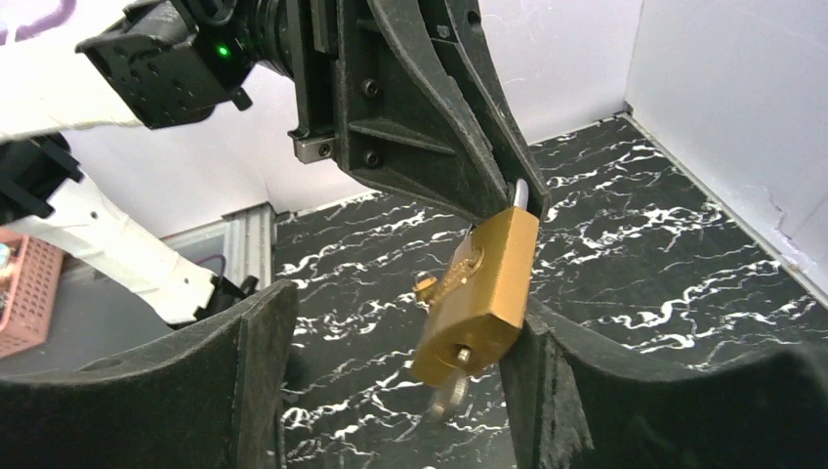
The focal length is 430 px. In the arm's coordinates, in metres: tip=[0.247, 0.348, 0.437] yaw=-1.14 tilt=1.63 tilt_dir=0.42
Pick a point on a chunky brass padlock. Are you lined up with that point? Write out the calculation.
Chunky brass padlock: at (476, 300)
Where the gripper would land, going straight down: below the image
Offset right in the image ≈ 0.029 m
Offset up in the image ≈ -0.029 m (measured parallel to the ground, though from here the point appears above the landing spot)
Image right, in the arm's axes = (cos(yaw), sin(yaw)) = (cos(-1.14), sin(-1.14)) = (0.418, -0.909)
Image up, in the arm's axes = (-sin(yaw), cos(yaw)) = (0.909, 0.418)
Move = offset right * image right + offset up * image up = 0.029 * (0.418, -0.909) + (-0.029) * (0.909, 0.418) = (-0.014, -0.038) m
Target = tip + move = (0.247, 0.348) + (-0.014, -0.038) = (0.233, 0.310) m
Length of the move = sqrt((-0.014)^2 + (-0.038)^2) = 0.040 m
Lined up (within 0.02 m)? 0.040 >= 0.02, so no
